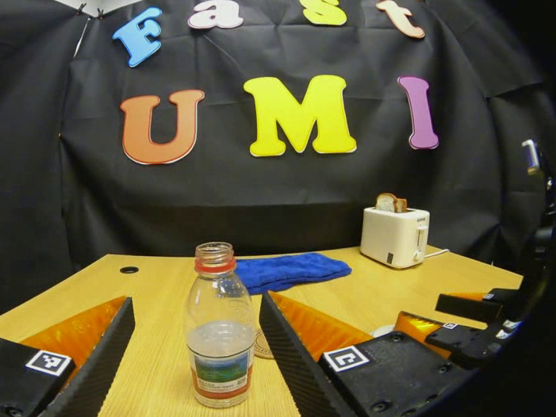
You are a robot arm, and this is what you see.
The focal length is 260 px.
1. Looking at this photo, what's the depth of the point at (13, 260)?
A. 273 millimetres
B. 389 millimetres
B. 389 millimetres
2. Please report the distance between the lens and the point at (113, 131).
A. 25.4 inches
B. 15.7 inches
A. 25.4 inches
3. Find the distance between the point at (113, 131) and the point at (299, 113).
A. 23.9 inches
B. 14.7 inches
A. 23.9 inches
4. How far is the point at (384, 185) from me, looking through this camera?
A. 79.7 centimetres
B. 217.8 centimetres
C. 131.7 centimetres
A. 79.7 centimetres
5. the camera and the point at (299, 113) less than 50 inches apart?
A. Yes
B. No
A. Yes
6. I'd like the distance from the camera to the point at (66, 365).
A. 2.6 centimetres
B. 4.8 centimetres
B. 4.8 centimetres
